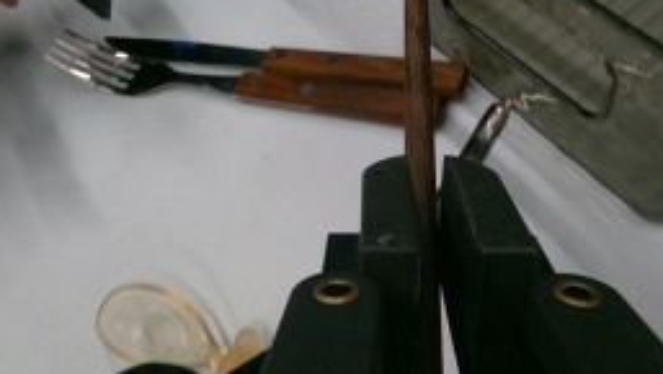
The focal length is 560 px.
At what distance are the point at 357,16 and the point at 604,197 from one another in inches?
5.91

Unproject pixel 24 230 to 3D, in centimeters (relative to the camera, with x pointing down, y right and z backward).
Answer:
(1.9, -13.6, -26.0)

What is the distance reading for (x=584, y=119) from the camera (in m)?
0.19

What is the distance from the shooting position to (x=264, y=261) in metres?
0.22

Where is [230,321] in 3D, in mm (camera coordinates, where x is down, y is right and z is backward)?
(50, -37, -214)

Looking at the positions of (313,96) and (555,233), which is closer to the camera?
(555,233)

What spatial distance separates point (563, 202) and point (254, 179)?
0.416 ft

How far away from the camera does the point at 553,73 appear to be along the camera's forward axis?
237 mm

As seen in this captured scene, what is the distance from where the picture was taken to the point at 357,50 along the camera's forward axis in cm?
27.0

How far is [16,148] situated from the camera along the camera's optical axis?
289 mm

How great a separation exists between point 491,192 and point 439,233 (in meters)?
0.01

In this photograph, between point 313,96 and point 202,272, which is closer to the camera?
point 202,272

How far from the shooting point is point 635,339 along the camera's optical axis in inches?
2.38

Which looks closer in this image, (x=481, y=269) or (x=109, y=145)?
(x=481, y=269)

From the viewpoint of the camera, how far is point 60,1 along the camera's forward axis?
346mm

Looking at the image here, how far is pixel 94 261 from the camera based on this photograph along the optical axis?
24.2cm

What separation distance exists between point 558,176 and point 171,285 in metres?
0.16
